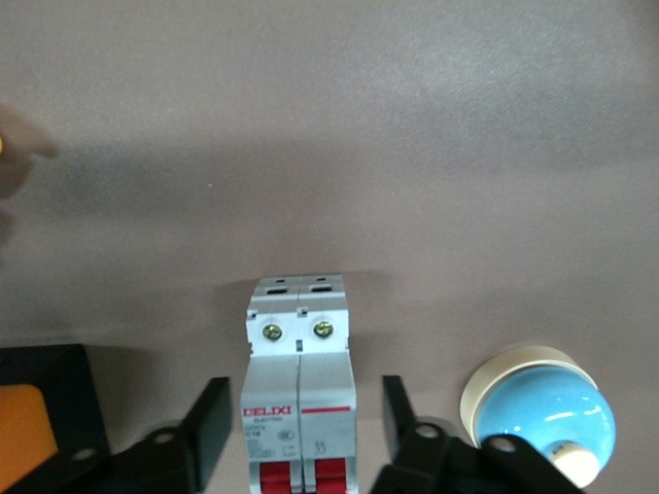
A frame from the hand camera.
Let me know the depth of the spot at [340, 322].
About 14.0 cm
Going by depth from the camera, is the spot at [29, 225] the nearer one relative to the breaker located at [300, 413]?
No
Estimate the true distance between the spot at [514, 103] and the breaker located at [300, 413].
About 14.2 cm
